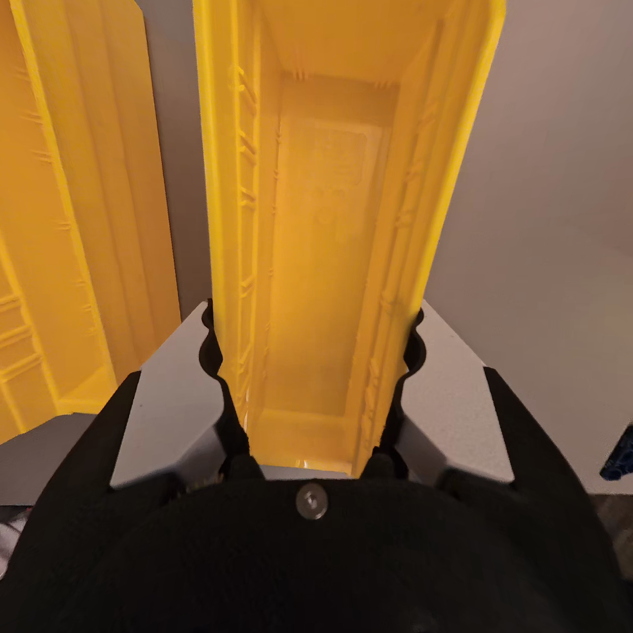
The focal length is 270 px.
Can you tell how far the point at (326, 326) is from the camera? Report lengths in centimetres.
22.3
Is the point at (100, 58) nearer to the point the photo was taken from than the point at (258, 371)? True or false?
True.
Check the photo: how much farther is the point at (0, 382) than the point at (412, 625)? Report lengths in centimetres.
14.0
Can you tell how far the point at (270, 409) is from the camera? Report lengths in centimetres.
24.0
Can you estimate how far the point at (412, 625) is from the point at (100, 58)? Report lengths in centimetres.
22.2
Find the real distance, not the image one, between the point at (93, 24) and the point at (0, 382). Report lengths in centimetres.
21.6
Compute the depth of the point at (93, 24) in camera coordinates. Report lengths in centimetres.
12.1
